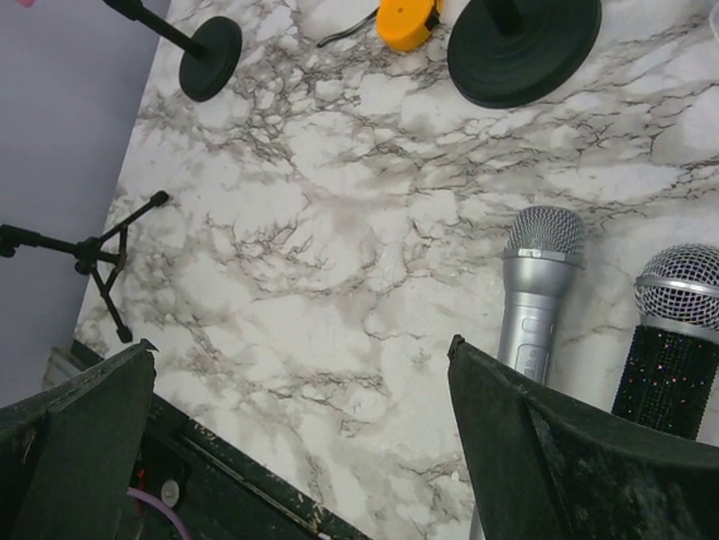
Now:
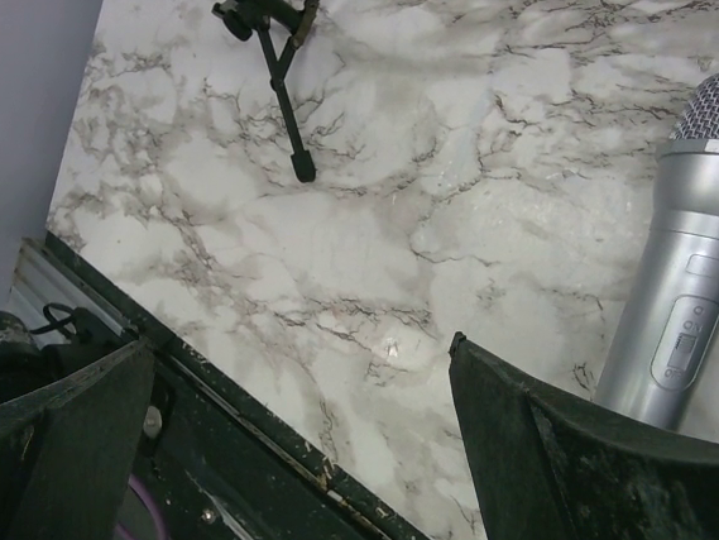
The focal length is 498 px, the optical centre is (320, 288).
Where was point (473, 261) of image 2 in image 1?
[407, 336]
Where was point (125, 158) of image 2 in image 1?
[144, 276]
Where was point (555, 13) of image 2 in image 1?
[443, 167]
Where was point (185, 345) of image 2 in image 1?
[197, 426]
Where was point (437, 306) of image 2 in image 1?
[386, 371]
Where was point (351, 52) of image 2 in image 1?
[314, 193]
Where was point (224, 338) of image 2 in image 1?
[229, 415]
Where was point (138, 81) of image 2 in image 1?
[154, 217]
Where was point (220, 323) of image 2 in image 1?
[226, 403]
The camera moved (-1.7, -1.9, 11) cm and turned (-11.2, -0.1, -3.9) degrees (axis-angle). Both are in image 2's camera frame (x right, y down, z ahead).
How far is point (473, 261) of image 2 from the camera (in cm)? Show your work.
In image 1: (407, 336)
Lens distortion: small
With the camera's turn undone = (407, 336) rotated by (11.2, 0.1, 3.9) degrees = (408, 244)
Disparity in x = 408 - 473 = -65 px
Pixels from centre = 408 - 320 = 88 px
Depth = (focal length · move right - pixels from centre · move ahead) / disparity = (498 · (-1.7) - 88 · 11) / (-65) = (-846.6 - 968) / (-65) = -1814.6 / (-65) = 27.9 cm
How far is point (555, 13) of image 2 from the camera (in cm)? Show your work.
In image 1: (443, 167)
Lens distortion: small
With the camera's turn undone = (443, 167) rotated by (11.2, 0.1, 3.9) degrees = (464, 67)
Disparity in x = 464 - 555 = -91 px
Pixels from centre = 464 - 320 = 144 px
Depth = (focal length · move right - pixels from centre · move ahead) / disparity = (498 · (-1.7) - 144 · 11) / (-91) = (-846.6 - 1584) / (-91) = -2430.6 / (-91) = 26.7 cm
